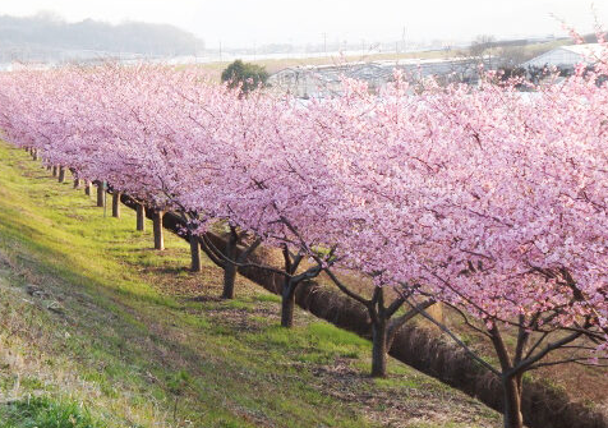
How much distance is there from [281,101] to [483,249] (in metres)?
18.1

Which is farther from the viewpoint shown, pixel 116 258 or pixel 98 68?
pixel 98 68

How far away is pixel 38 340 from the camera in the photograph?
12.1m

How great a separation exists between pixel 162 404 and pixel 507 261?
626 centimetres

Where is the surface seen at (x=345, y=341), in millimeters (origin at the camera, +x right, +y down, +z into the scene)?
(1449, 4454, 25398)

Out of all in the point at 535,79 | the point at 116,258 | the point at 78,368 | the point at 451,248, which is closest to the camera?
the point at 78,368

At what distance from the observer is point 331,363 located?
2277 centimetres

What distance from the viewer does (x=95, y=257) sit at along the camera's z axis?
33.4 m

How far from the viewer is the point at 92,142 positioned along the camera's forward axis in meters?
39.2

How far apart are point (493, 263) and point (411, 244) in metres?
2.89

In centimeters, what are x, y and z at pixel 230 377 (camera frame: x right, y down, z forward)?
(-182, 406, 1817)

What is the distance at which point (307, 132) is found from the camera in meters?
23.1

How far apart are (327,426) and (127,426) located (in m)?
8.17

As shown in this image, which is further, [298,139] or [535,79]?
[535,79]

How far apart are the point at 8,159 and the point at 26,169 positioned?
6841 millimetres

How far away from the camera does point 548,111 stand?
1670cm

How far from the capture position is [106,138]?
39140mm

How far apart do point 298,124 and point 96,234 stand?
19.0 metres

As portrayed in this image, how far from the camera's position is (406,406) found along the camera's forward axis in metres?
19.2

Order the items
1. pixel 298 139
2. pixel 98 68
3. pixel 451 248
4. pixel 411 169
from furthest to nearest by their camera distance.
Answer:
1. pixel 98 68
2. pixel 298 139
3. pixel 411 169
4. pixel 451 248

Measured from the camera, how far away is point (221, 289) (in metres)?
31.4

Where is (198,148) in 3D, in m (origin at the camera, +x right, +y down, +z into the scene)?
(-4.03, -2.49, 28.35)

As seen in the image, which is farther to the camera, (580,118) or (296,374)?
(296,374)
